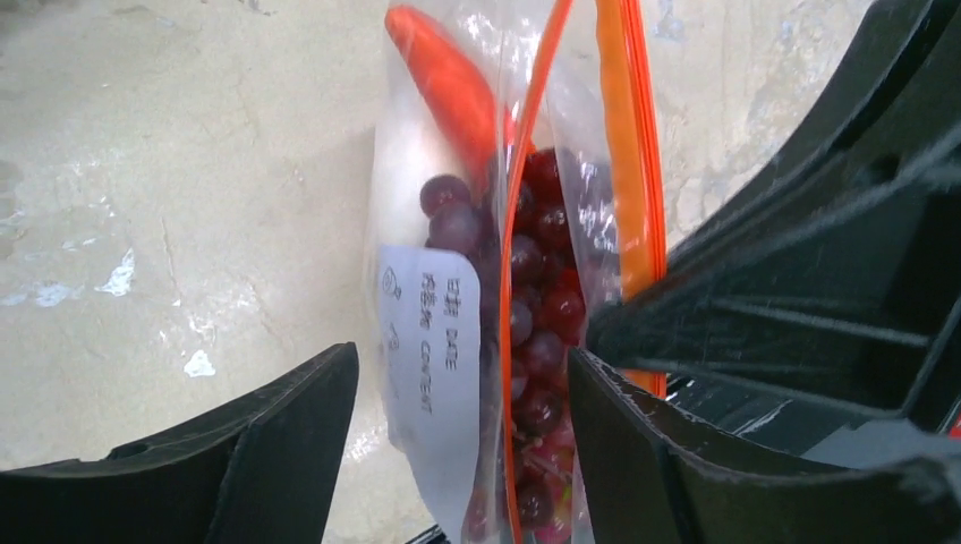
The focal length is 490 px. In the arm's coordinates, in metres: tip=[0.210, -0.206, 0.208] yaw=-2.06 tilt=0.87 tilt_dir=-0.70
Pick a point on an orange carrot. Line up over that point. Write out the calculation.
Orange carrot: at (449, 78)
Where the gripper would land: (405, 311)
Error right in the picture ≈ 0.002 m
Error up in the picture ≈ 0.101 m
Picture right, in the arm's axes = (cos(yaw), sin(yaw)) = (cos(-2.06), sin(-2.06)) = (-0.470, -0.883)
Picture up, in the arm's axes = (-sin(yaw), cos(yaw)) = (0.883, -0.470)
Move = error right × picture right + error up × picture up = 0.002 × (-0.470, -0.883) + 0.101 × (0.883, -0.470) = (0.088, -0.049) m
Target = tip + move = (0.210, -0.206) + (0.088, -0.049) = (0.298, -0.255) m
Distance to move = √(0.088² + (-0.049)²) = 0.101 m
Lined up already (within 0.02 m)? 0.101 ≥ 0.02, so no
